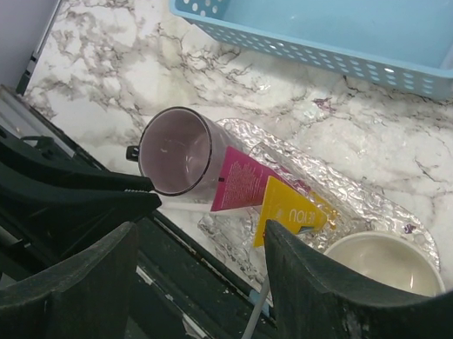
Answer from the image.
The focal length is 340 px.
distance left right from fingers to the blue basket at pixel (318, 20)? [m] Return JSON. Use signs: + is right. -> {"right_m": 0.121}
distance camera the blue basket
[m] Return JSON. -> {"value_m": 0.366}
